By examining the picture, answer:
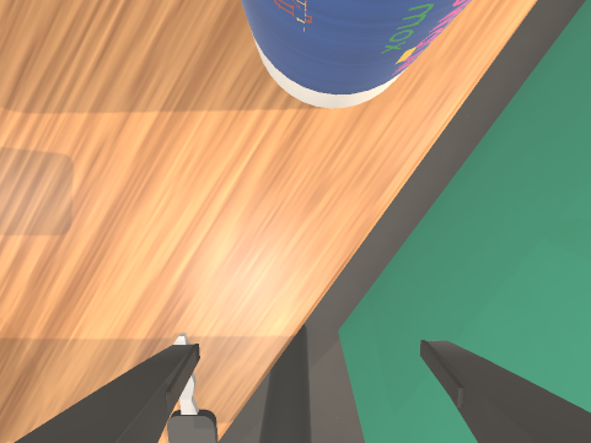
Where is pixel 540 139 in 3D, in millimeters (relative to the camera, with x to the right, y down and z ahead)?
(454, -153, 512)

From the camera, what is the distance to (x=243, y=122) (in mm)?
91

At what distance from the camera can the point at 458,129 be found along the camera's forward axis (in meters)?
0.703

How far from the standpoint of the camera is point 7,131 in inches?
3.68

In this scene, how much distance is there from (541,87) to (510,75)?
0.334 feet

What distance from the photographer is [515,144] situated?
22.40 inches

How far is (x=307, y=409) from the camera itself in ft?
1.660

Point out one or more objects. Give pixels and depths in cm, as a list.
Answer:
- key (192,422): 10.6 cm

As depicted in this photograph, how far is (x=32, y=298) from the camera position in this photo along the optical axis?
102 millimetres

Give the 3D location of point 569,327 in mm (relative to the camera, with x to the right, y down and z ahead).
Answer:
(296, 114, 297)

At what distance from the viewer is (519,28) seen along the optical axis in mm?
665

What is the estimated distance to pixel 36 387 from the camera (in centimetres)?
10.8

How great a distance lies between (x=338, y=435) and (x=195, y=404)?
959 mm
